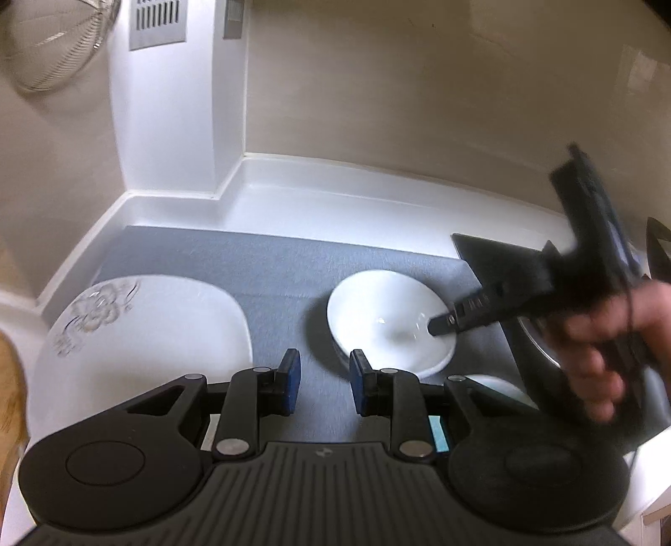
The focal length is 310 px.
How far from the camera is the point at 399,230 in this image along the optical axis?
47.8 cm

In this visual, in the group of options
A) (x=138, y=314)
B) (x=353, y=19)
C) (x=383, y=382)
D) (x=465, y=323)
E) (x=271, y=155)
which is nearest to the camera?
(x=383, y=382)

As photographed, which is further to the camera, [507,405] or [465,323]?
[465,323]

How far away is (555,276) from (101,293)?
38.3cm

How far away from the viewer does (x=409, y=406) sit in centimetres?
8.0

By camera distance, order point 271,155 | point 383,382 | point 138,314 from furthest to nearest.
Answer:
1. point 271,155
2. point 138,314
3. point 383,382

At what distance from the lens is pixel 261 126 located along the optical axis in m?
0.461

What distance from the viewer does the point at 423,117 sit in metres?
0.442

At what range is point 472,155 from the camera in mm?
481

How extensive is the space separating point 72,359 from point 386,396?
285mm

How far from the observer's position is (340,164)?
0.502 meters

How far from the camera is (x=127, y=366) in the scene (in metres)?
0.238

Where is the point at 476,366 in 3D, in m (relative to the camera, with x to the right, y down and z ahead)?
(0.162, 0.084, 0.307)

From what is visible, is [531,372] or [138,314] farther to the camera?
[531,372]

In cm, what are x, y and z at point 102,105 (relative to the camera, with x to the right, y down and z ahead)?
(-27.8, -22.8, 26.7)

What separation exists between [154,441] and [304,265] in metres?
0.333

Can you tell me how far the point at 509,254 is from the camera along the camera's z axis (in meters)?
0.478

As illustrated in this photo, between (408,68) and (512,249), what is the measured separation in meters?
0.355

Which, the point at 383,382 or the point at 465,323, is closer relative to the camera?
the point at 383,382

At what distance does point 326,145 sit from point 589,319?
45.8 cm

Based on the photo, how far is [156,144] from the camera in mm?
336

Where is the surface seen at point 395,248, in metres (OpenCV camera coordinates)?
(0.099, -0.058, 0.442)

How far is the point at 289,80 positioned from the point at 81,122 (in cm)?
30.7
